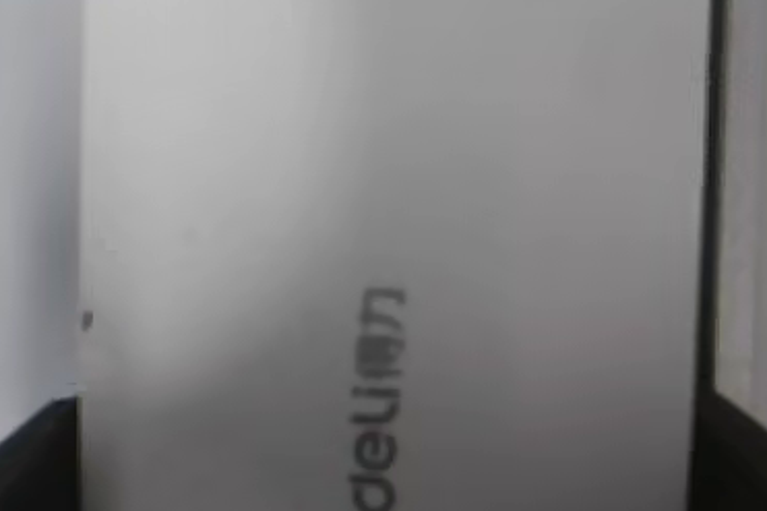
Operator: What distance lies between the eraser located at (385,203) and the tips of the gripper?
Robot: 3.8 cm
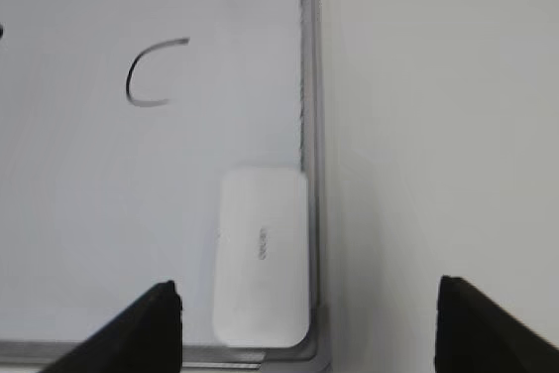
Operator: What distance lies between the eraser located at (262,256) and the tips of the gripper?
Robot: 21.4 cm
